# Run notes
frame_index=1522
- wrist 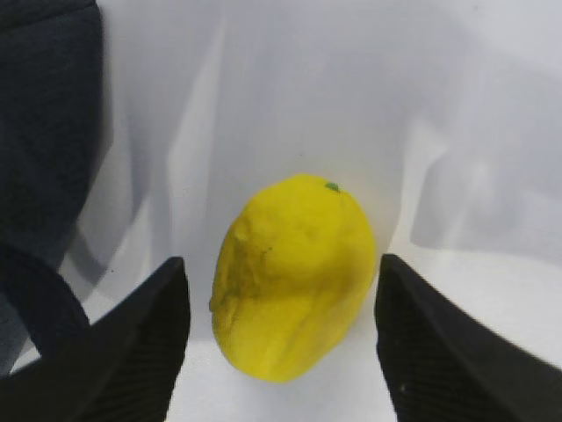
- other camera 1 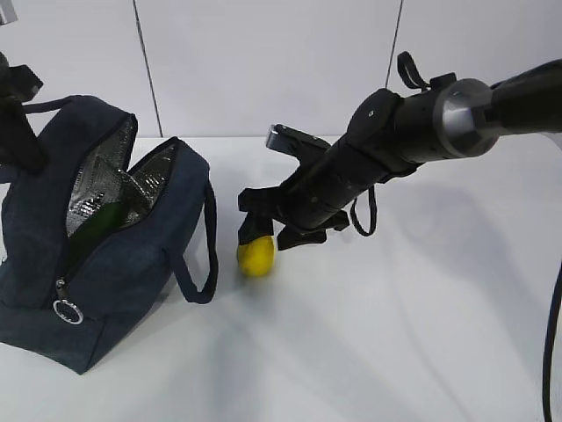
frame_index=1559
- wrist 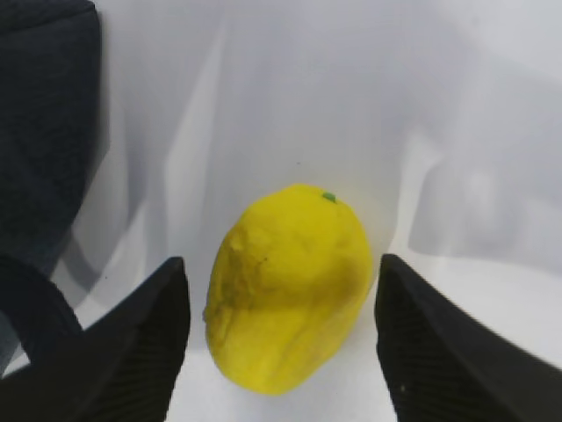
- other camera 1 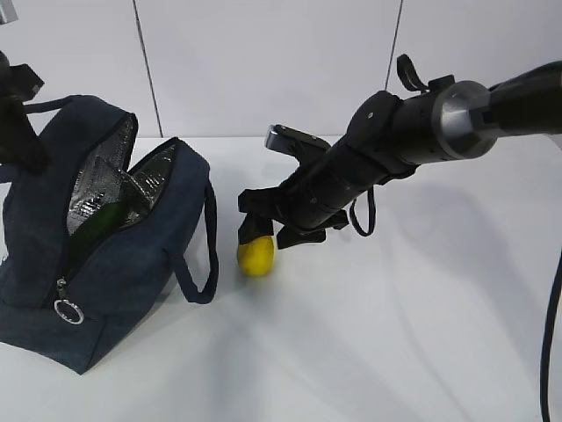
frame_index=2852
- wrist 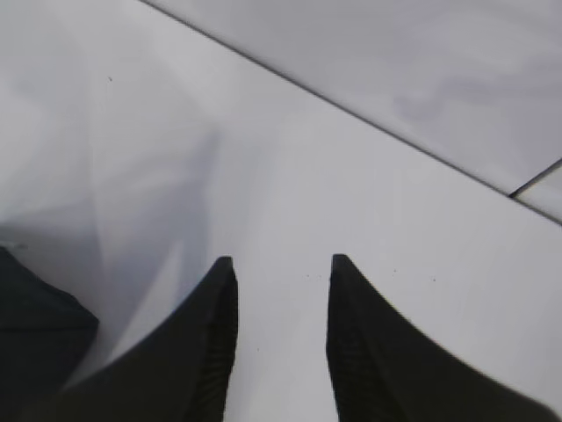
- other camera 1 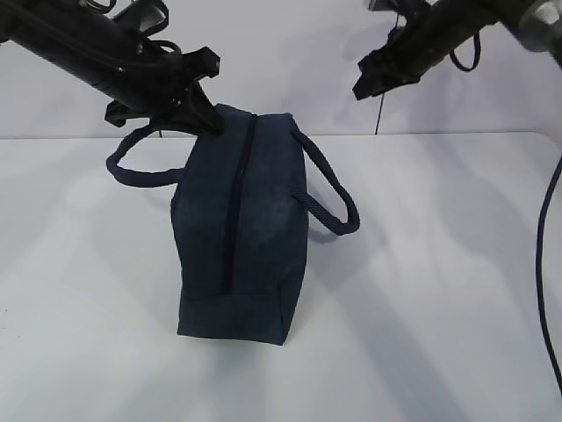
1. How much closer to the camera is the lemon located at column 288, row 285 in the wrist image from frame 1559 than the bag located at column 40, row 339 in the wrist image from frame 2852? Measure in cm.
11.3 cm
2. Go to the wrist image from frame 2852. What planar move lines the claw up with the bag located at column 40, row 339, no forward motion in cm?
left: 12.9 cm, down: 9.6 cm
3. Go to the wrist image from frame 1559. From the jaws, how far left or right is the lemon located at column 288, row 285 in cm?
right: 0.3 cm
